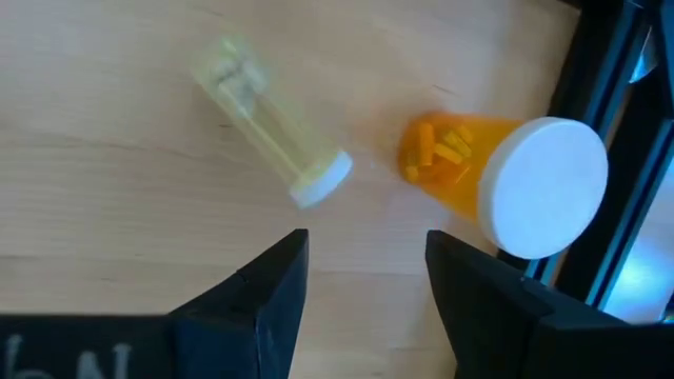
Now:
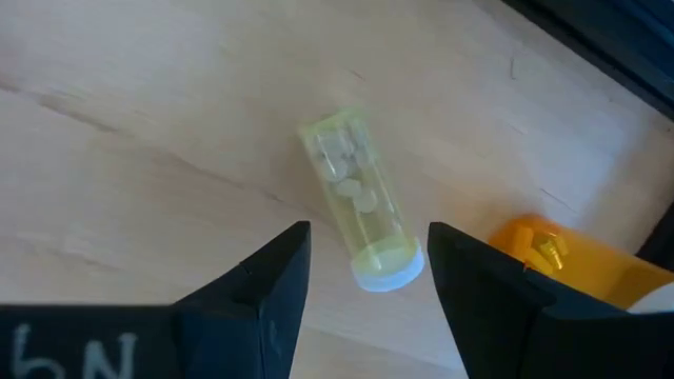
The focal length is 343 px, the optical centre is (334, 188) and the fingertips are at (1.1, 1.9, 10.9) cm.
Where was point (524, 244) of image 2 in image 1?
[430, 140]
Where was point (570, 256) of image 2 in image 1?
[475, 141]
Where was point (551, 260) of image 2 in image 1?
[459, 150]
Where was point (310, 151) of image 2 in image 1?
[209, 92]
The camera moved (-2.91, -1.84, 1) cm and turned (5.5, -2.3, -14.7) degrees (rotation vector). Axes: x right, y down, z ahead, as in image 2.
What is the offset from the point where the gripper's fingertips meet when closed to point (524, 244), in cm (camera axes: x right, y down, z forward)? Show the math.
Match in image 1: (430, 140)
Lens distortion: small
With the camera's turn undone = (430, 140) rotated by (-5.5, 2.3, 14.7) degrees = (449, 200)
Shift in x = 449 − 524 = -75 px
Pixels from centre = 449 − 334 = 115 px
Depth = (focal length × move right − pixels from centre × move ahead) ÷ shift = (343 × (-2.91) − 115 × 1) ÷ (-75) = (-998.13 − 115) ÷ (-75) = -1113.13 ÷ (-75) = 14.8 cm
Right of the camera = (x − centre x) × depth ÷ focal length = (524 − 334) × 14.8 ÷ 343 = 8.2 cm
Down from the camera = (y − centre y) × depth ÷ focal length = (244 − 188) × 14.8 ÷ 343 = 2.4 cm
From the fingertips = (right, down, depth) − fingertips = (8.2, 2.4, 14.8) − (1.1, 1.9, 10.9) = (7.1, 0.5, 3.9) cm
Between the fingers? no
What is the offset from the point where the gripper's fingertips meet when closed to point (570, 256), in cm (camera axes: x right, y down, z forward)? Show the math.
Match in image 1: (475, 141)
Lens distortion: small
With the camera's turn undone = (475, 141) rotated by (-5.5, 2.3, 14.7) degrees = (494, 213)
Shift in x = 494 − 570 = -76 px
Pixels from centre = 494 − 334 = 160 px
Depth = (focal length × move right − pixels from centre × move ahead) ÷ shift = (343 × (-2.91) − 160 × 1) ÷ (-76) = (-998.13 − 160) ÷ (-76) = -1158.13 ÷ (-76) = 15.2 cm
Right of the camera ≈ 10.6 cm
Down from the camera ≈ 3.1 cm
From the fingertips = (right, down, depth) − fingertips = (10.6, 3.1, 15.2) − (1.1, 1.9, 10.9) = (9.5, 1.2, 4.3) cm
Between the fingers? no
